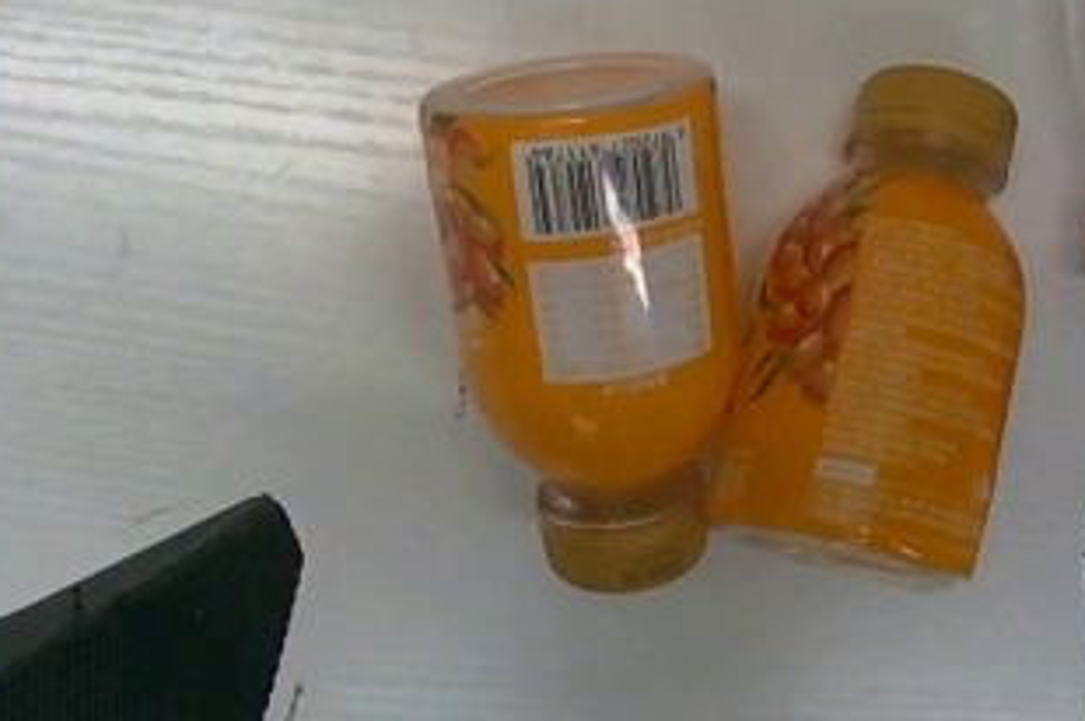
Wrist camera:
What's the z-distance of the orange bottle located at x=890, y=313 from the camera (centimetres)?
The orange bottle located at x=890, y=313 appears at a camera distance of 30 centimetres.

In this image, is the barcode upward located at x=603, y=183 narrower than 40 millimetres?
yes

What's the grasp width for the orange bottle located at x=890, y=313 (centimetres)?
Measured across, the orange bottle located at x=890, y=313 comes to 6 centimetres.

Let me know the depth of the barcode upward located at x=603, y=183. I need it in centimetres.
The barcode upward located at x=603, y=183 sits 27 centimetres from the camera.

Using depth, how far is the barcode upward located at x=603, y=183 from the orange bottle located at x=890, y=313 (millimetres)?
The segment joining the barcode upward located at x=603, y=183 and the orange bottle located at x=890, y=313 has a length of 69 millimetres.

